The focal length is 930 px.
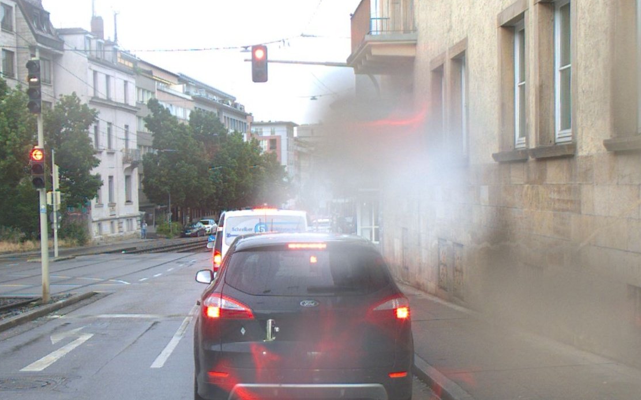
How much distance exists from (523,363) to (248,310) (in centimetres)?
358

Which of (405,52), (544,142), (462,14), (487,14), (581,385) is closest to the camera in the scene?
(581,385)

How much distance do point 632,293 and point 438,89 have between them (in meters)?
10.1

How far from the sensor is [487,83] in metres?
14.8

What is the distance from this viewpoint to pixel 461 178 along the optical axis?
16.6m

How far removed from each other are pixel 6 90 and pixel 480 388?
5194cm

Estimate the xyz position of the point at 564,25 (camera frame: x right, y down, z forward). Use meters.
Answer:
(3.03, -2.08, 11.81)

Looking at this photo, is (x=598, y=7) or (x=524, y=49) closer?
(x=598, y=7)

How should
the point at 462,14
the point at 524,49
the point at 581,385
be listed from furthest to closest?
the point at 462,14 → the point at 524,49 → the point at 581,385

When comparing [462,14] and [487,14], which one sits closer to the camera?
[487,14]

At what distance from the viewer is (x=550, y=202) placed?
11.7m

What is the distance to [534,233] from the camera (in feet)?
40.4

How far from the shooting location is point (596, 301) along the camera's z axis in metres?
10.2

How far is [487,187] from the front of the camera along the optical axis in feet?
48.3

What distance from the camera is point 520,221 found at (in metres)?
12.9

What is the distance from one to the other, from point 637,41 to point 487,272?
6116mm

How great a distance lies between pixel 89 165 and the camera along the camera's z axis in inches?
2566

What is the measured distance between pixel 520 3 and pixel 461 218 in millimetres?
4855

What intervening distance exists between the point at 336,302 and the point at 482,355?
12.6 ft

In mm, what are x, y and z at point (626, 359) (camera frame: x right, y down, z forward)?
(2998, 1500, 9237)

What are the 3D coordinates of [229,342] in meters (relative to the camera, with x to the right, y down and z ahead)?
(-0.69, 1.03, 6.99)

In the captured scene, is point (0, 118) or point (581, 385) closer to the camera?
point (581, 385)

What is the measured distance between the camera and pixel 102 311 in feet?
57.3
